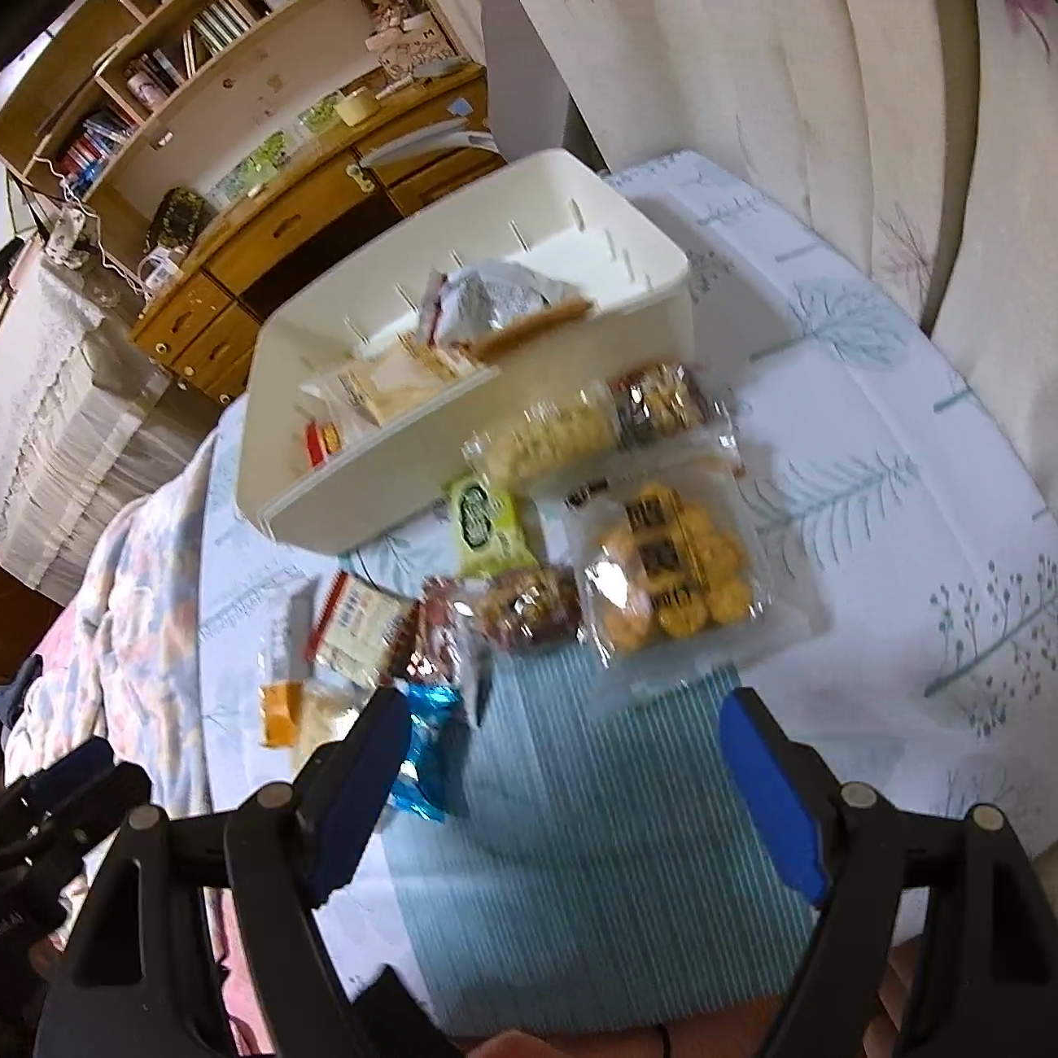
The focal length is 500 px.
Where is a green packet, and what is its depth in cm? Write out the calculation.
Pixel: (488, 531)
Edges: (455, 531), (518, 517)
Size in pixels = sqrt((518 - 455)^2 + (531 - 517)^2) = 65 px
True size: about 3.9 cm
Distance from the camera = focal length * true size / size in pixels = 500 * 3.9 / 65 = 30.0 cm
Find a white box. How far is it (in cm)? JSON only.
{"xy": [547, 215], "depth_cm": 37.3}
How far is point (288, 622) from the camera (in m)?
0.320
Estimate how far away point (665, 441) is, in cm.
25.2
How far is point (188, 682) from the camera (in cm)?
53.4
